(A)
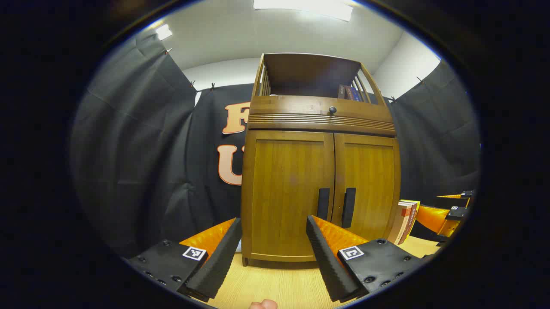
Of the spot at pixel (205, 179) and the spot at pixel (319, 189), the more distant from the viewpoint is the spot at pixel (205, 179).
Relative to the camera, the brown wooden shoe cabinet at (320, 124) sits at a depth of 42 cm.
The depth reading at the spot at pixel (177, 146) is 84 cm.
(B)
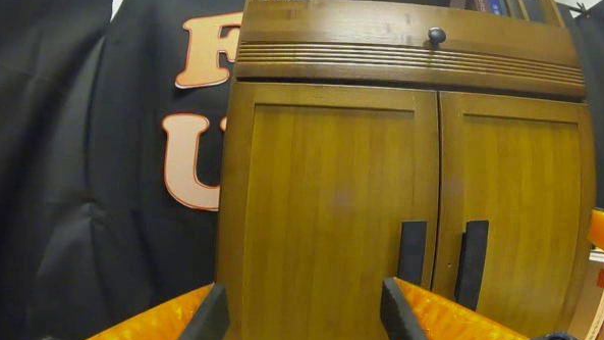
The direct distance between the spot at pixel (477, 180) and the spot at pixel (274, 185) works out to 27 cm.
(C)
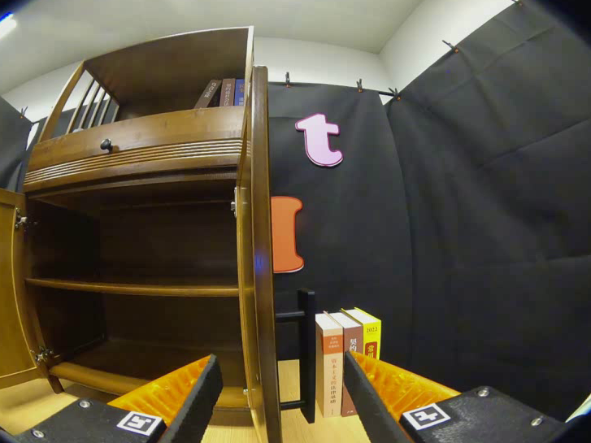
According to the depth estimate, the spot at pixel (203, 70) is 74 cm from the camera.
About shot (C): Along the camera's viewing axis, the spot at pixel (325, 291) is 99 cm out.
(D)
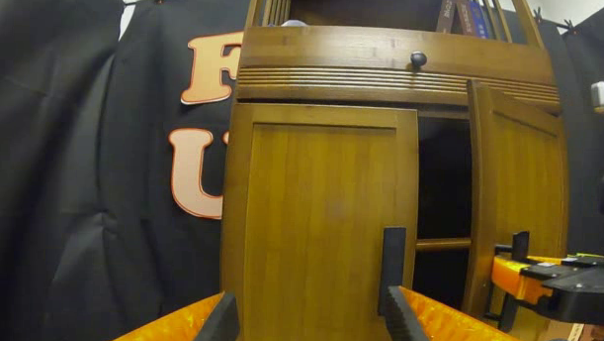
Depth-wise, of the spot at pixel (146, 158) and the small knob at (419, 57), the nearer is the small knob at (419, 57).
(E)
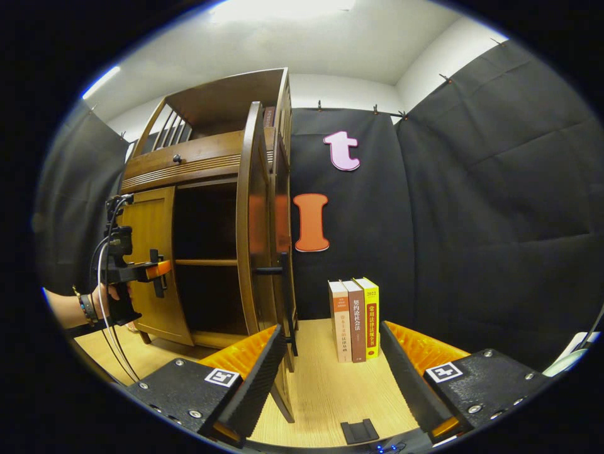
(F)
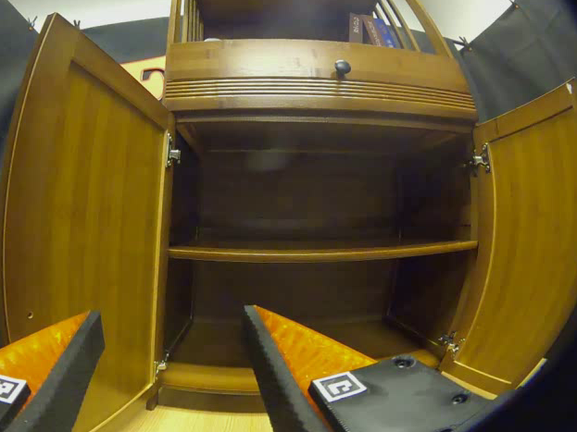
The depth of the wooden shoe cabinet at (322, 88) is 43 cm.
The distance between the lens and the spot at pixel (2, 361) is 6 cm.
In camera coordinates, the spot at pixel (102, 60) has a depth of 20 cm.
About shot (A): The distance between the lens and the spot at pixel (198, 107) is 106 cm.
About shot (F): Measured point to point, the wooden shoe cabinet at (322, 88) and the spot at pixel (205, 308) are 69 cm apart.
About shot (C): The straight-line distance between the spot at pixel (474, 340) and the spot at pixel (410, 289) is 40 cm.
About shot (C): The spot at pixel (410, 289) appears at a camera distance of 102 cm.
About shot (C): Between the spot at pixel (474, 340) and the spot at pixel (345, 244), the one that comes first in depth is the spot at pixel (474, 340).
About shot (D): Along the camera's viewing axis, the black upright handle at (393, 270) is 40 cm out.
